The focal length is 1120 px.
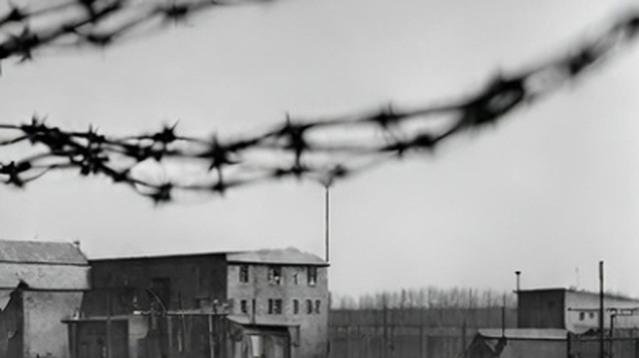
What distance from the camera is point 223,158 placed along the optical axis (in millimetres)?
3385

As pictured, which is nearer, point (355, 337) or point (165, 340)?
point (165, 340)

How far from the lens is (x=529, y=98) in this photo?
1872 mm

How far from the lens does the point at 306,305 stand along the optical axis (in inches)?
2483

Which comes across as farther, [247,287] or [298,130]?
[247,287]

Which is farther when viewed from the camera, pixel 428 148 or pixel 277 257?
pixel 277 257

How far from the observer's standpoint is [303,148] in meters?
2.99

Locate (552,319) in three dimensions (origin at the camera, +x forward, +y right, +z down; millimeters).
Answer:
(62079, 12953, 7837)

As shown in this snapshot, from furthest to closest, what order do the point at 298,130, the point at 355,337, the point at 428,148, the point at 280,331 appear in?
the point at 355,337 → the point at 280,331 → the point at 298,130 → the point at 428,148

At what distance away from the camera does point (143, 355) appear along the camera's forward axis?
5755 cm

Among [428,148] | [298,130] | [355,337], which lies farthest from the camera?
[355,337]

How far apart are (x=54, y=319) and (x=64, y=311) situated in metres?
1.16

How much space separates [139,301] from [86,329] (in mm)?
3280

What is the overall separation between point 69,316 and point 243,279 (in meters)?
10.2

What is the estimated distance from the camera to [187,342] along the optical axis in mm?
57528

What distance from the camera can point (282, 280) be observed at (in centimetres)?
6219

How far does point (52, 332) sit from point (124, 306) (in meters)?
4.31

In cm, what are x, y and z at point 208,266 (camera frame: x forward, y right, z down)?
(6024, -595, 469)

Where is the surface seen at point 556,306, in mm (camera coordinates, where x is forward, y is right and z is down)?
(62112, 13225, 7113)

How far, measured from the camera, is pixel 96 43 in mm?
4016

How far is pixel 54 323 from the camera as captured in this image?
6110 centimetres

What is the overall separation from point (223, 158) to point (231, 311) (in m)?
57.2

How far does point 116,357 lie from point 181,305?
14.4 ft
